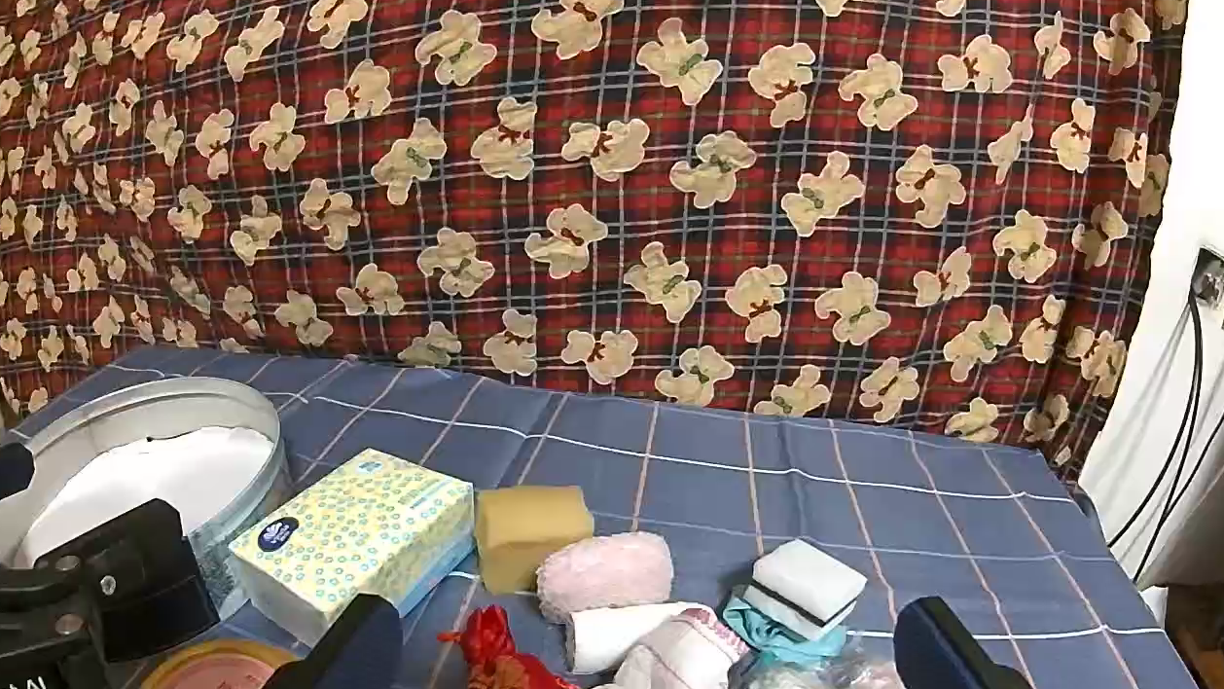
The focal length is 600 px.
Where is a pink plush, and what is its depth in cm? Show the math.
Pixel: (626, 567)
Opposite edges: (538, 586), (671, 560)
Apparent size = sqrt((671 - 538)^2 + (586 - 560)^2) = 136 px
Real size: about 7.0 cm
Depth = focal length * real size / apparent size = 600 * 7.0 / 136 = 30.9 cm
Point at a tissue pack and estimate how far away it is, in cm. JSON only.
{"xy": [387, 524], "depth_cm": 30.7}
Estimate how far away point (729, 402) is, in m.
0.613
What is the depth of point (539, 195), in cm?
50.8
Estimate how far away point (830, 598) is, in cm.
31.3
